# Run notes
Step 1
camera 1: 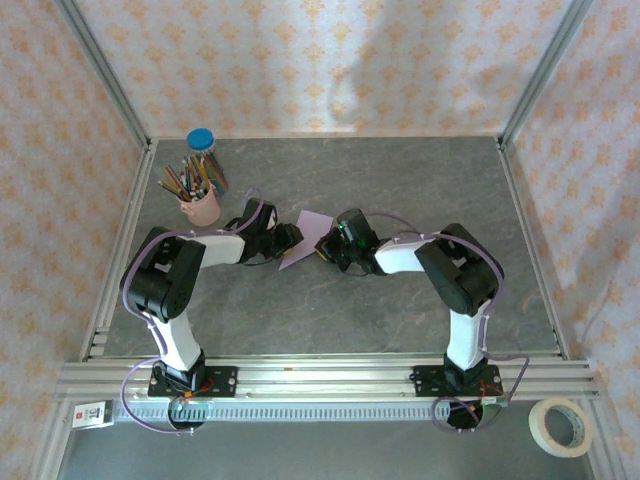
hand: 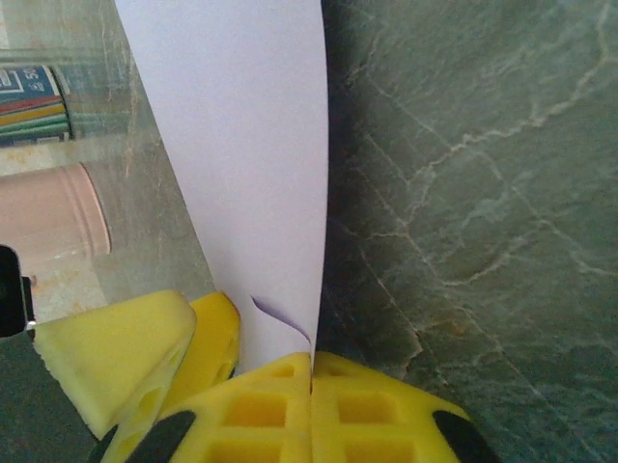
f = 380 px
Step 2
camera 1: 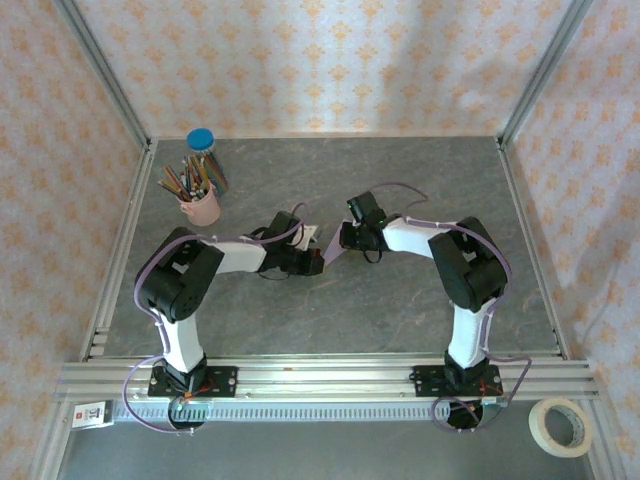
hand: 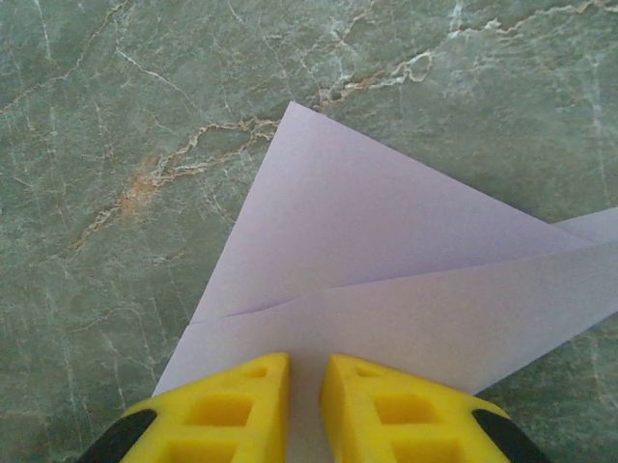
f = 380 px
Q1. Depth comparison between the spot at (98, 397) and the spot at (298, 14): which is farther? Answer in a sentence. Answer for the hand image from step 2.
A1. Between the spot at (298, 14) and the spot at (98, 397), the one that lies farther from the camera is the spot at (98, 397).

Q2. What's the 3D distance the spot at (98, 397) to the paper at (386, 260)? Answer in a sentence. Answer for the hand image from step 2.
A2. Going straight from the spot at (98, 397) to the paper at (386, 260) covers 4.0 inches.

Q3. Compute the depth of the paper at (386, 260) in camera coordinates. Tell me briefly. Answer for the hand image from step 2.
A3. The paper at (386, 260) sits 3.4 inches from the camera.

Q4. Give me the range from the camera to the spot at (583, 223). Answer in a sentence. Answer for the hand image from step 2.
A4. In camera coordinates, the spot at (583, 223) has a depth of 2.9 inches.

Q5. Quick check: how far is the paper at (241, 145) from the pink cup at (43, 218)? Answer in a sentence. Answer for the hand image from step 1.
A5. The distance from the paper at (241, 145) to the pink cup at (43, 218) is 11.1 inches.

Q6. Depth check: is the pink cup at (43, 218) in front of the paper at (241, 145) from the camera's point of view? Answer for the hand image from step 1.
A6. no

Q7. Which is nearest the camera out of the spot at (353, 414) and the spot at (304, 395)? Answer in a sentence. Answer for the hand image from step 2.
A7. Of the two, the spot at (353, 414) and the spot at (304, 395), the one nearest the camera is the spot at (353, 414).

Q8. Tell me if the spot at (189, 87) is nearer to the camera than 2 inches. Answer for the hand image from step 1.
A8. no

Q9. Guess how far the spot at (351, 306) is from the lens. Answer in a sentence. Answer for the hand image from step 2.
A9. The camera sees the spot at (351, 306) at a depth of 3.5 inches.

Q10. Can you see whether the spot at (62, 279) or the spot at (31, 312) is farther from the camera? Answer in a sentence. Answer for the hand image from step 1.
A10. Between the spot at (62, 279) and the spot at (31, 312), the one lying at greater depth is the spot at (62, 279).

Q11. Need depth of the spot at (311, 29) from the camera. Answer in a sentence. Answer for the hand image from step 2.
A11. The distance between the lens and the spot at (311, 29) is 3.7 inches.

